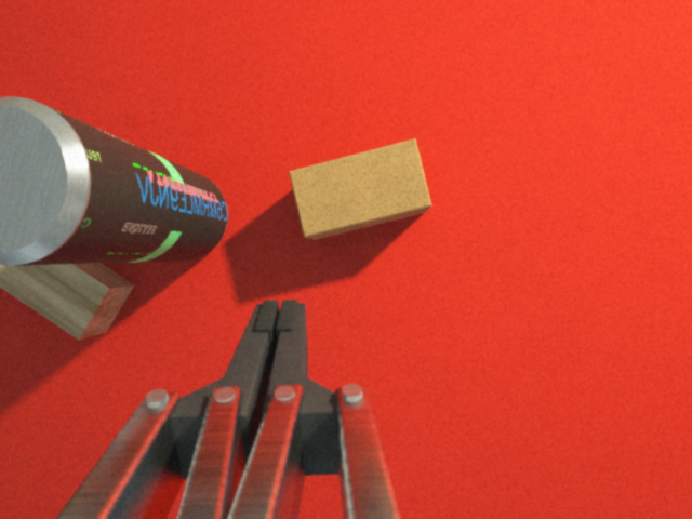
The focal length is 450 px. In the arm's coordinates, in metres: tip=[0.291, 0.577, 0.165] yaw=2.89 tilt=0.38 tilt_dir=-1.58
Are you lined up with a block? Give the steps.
Block: pixel (69, 294)
Going straight down, the gripper lands at: (325, 295)
Offset right in the image ≈ -0.141 m
Offset up in the image ≈ 0.005 m
Image right, in the arm's axes = (cos(yaw), sin(yaw)) = (cos(2.89), sin(2.89)) = (-0.969, 0.249)
Image up, in the arm's axes = (-sin(yaw), cos(yaw)) = (-0.249, -0.969)
Move = offset right * image right + offset up * image up = -0.141 * (-0.969, 0.249) + 0.005 * (-0.249, -0.969) = (0.135, -0.040) m
Goal = tip + move = (0.291, 0.577) + (0.135, -0.040) = (0.426, 0.537) m
Distance to move = sqrt(0.135^2 + (-0.040)^2) = 0.141 m
Lined up (within 0.02 m)? 0.141 >= 0.02, so no
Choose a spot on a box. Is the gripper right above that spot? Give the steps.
Box: pixel (360, 190)
Going straight down, the gripper lands at: (325, 295)
Offset right in the image ≈ 0.024 m
Offset up in the image ≈ 0.057 m
Image right, in the arm's axes = (cos(yaw), sin(yaw)) = (cos(2.89), sin(2.89)) = (-0.969, 0.249)
Image up, in the arm's axes = (-sin(yaw), cos(yaw)) = (-0.249, -0.969)
Move = offset right * image right + offset up * image up = 0.024 * (-0.969, 0.249) + 0.057 * (-0.249, -0.969) = (-0.037, -0.049) m
Goal = tip + move = (0.291, 0.577) + (-0.037, -0.049) = (0.254, 0.528) m
Distance to move = sqrt((-0.037)^2 + (-0.049)^2) = 0.061 m
Lined up (within 0.02 m)? 0.061 >= 0.02, so no
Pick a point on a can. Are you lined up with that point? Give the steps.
Can: pixel (95, 196)
Going straight down, the gripper lands at: (325, 295)
Offset right in the image ≈ -0.057 m
Offset up in the image ≈ 0.044 m
Image right, in the arm's axes = (cos(yaw), sin(yaw)) = (cos(2.89), sin(2.89)) = (-0.969, 0.249)
Image up, in the arm's axes = (-sin(yaw), cos(yaw)) = (-0.249, -0.969)
Move = offset right * image right + offset up * image up = -0.057 * (-0.969, 0.249) + 0.044 * (-0.249, -0.969) = (0.044, -0.057) m
Goal = tip + move = (0.291, 0.577) + (0.044, -0.057) = (0.335, 0.520) m
Distance to move = sqrt(0.044^2 + (-0.057)^2) = 0.072 m
Lined up (within 0.02 m)? 0.072 >= 0.02, so no
